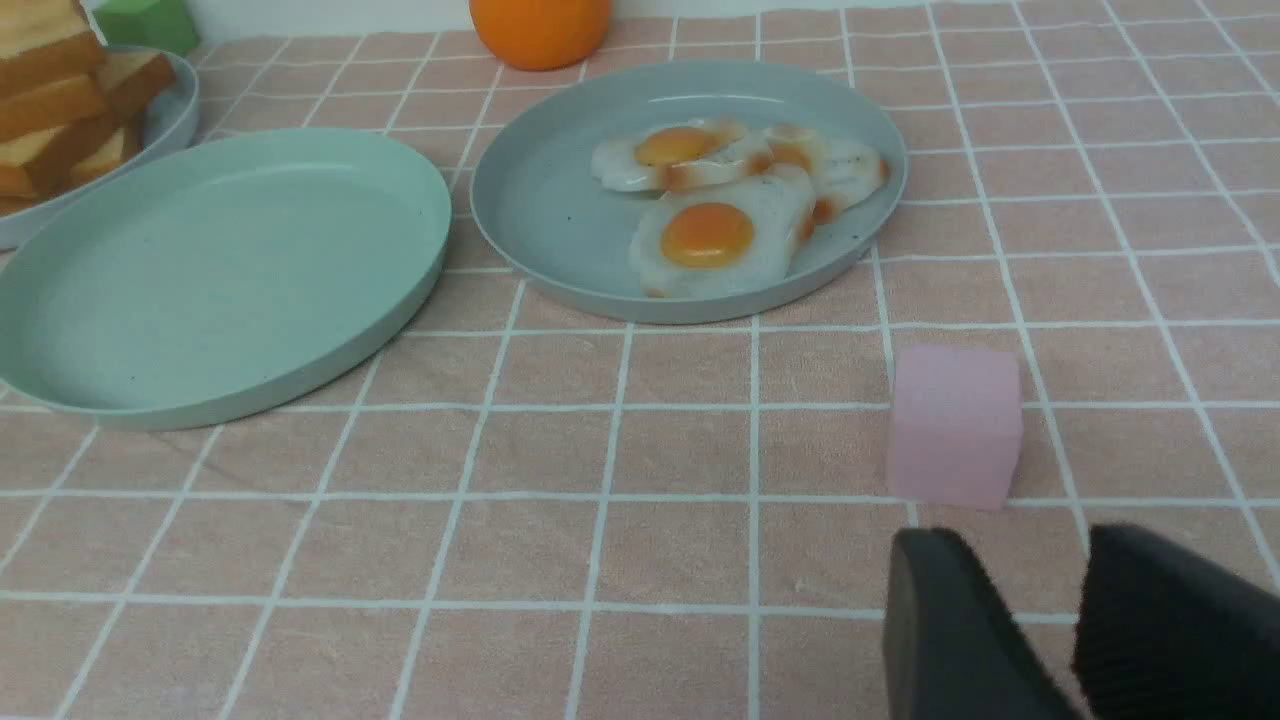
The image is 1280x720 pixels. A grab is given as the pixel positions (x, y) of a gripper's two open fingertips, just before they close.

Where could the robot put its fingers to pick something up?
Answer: [[849, 435], [1044, 458]]

